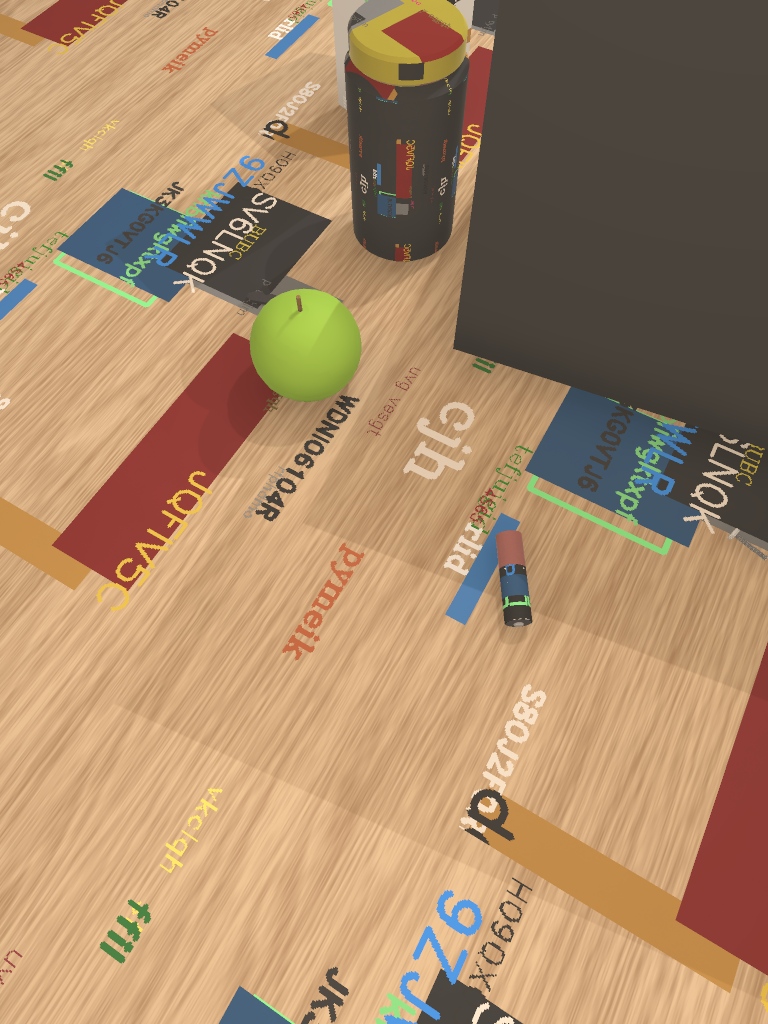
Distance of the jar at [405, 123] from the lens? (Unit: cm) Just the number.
38
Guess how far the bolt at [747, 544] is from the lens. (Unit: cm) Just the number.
37
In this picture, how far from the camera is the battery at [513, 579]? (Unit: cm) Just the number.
35
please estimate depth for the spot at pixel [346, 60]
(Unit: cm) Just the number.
38
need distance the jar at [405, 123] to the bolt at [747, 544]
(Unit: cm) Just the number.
30
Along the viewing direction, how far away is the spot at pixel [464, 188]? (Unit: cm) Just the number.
51
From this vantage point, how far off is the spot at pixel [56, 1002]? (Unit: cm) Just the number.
29
